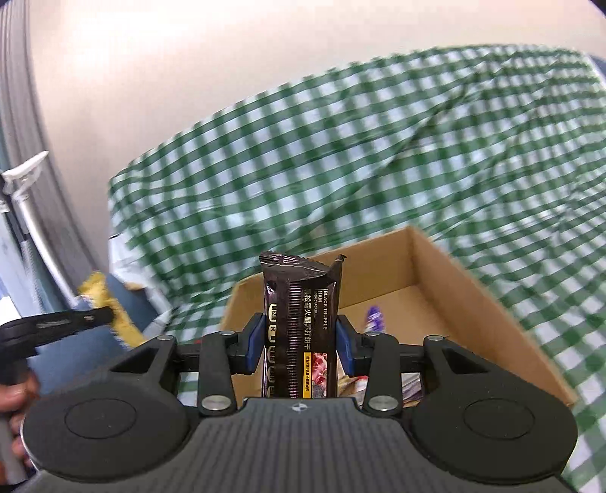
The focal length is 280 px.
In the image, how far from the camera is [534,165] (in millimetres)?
519

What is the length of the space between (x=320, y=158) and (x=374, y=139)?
0.131 m

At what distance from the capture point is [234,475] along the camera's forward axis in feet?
0.118

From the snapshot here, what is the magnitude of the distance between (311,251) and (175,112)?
60.3 centimetres

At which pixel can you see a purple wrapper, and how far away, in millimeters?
(374, 317), 357 millimeters

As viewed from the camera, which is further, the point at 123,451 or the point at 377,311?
the point at 377,311

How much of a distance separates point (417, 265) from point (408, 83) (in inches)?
17.97

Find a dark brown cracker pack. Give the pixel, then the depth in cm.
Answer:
(299, 315), 13.5 cm

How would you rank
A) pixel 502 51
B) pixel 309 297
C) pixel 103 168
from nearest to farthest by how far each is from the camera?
pixel 309 297 < pixel 502 51 < pixel 103 168

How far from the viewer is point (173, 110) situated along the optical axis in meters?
0.740

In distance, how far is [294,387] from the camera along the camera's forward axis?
4.82 inches

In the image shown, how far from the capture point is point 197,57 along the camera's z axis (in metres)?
0.666

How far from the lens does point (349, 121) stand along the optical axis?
0.589 meters

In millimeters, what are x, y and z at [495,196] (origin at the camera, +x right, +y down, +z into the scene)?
(468, -137, 547)

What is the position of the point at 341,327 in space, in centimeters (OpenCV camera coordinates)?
(1.9, 3.2, 12.1)

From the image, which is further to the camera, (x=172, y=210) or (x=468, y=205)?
(x=172, y=210)

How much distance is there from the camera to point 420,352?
3.39 inches

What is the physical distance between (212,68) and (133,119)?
1.056 feet

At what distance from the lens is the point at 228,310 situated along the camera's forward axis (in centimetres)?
36.5
